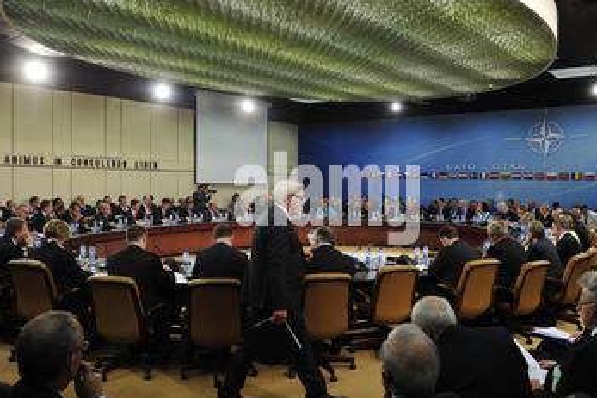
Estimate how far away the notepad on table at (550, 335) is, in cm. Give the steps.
Edges: (531, 329), (575, 338)
True span ≈ 25.6 cm
Span in the image = sqrt((575 - 531)^2 + (338 - 329)^2) = 45 px
Focal length ≈ 530 px
Distance = focal length * true span / span in the image = 530 * 25.6 / 45 = 301.5 cm
